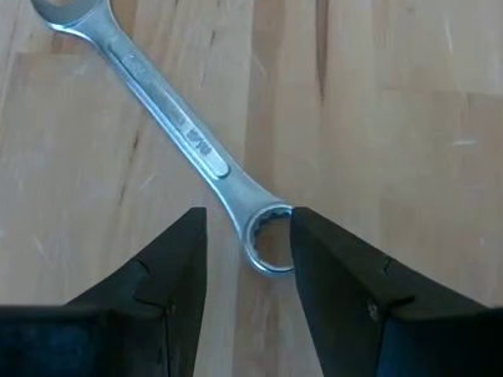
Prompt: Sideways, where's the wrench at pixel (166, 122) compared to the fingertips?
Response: left: 28 mm

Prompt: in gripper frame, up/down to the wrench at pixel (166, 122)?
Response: up: 19 mm

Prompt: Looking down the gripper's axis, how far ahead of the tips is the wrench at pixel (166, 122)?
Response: 37 mm

